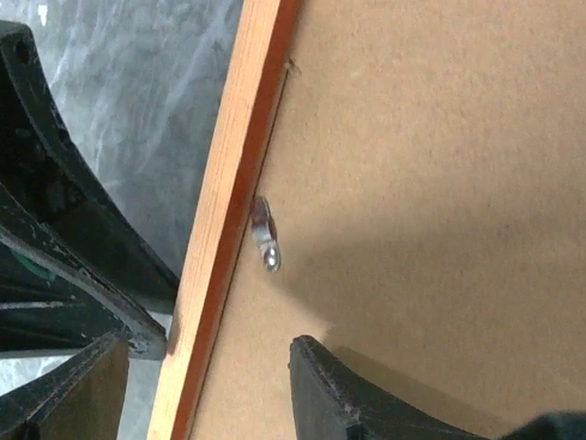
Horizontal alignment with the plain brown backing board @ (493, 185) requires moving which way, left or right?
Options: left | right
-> right
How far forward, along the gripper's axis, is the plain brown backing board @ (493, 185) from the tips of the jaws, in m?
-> 0.008 m
